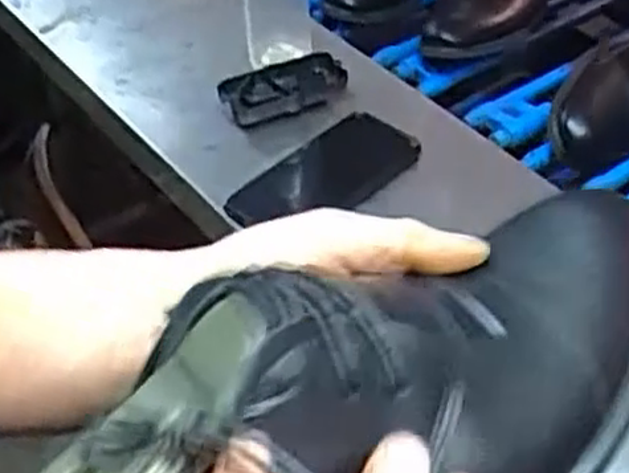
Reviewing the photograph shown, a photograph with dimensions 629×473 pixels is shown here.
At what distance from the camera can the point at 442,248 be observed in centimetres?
33.8

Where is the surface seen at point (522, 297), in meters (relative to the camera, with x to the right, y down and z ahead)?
(0.077, 0.022, 0.326)

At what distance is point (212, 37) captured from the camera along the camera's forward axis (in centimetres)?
89.9

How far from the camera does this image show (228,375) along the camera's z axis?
255 mm

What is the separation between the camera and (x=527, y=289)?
32.9 cm

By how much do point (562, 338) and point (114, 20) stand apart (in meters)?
0.747

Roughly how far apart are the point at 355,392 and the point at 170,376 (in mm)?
54

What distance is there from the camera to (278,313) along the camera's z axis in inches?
10.28

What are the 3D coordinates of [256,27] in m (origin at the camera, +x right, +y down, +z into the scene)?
(-0.052, -0.193, 0.848)

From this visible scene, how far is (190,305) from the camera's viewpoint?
28.2cm

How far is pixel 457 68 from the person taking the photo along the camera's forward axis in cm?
89.5

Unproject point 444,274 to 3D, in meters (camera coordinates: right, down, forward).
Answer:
(0.049, 0.015, 0.339)

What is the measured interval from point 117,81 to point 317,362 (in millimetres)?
672

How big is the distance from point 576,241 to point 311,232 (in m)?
0.102

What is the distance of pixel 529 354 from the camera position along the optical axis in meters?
0.310

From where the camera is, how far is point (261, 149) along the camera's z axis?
783 millimetres

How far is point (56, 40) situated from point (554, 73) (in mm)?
494

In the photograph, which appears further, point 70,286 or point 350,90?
point 350,90

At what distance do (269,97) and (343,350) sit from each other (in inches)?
22.41
